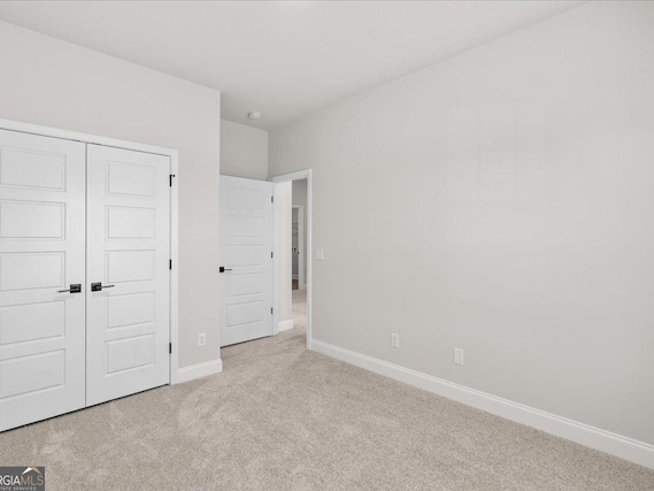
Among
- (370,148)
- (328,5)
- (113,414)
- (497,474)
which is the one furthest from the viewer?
(370,148)

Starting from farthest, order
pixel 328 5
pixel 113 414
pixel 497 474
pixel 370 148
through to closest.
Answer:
pixel 370 148 > pixel 113 414 > pixel 328 5 > pixel 497 474

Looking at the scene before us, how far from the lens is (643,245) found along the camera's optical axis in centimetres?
202

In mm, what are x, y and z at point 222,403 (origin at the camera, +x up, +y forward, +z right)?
(-1290, 2900, -852)

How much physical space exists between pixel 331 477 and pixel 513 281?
182cm

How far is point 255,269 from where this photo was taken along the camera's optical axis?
4732 mm

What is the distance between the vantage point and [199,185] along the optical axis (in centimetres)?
351

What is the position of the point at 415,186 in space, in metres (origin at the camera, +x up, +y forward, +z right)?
(0.54, 3.21, 0.82)

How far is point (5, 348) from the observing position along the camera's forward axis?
2.54 meters

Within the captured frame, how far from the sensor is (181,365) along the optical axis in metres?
3.40

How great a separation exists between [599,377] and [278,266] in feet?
12.6

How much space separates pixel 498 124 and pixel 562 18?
0.74m

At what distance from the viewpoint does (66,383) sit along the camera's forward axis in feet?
9.08

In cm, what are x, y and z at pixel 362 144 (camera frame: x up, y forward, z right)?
(107, 369, 38)

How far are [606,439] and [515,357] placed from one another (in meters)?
0.67

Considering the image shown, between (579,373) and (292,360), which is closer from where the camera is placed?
(579,373)

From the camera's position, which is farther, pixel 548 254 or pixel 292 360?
pixel 292 360

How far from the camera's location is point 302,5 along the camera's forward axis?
7.63 ft

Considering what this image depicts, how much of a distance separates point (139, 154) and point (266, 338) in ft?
9.09

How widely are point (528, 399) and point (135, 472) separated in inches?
103

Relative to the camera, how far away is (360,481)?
1.93 metres

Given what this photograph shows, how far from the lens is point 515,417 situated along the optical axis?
8.34 ft

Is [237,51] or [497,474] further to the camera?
[237,51]
